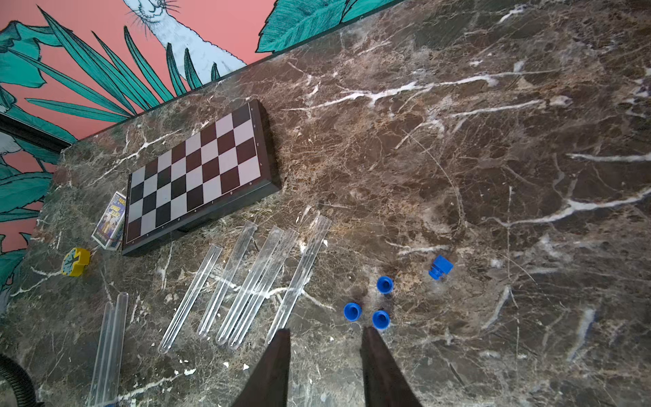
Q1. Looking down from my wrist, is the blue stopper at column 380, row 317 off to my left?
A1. no

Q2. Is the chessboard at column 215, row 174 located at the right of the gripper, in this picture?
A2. no

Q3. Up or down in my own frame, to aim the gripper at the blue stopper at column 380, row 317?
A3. Down.

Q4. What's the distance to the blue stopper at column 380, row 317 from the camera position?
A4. Roughly 9 inches.

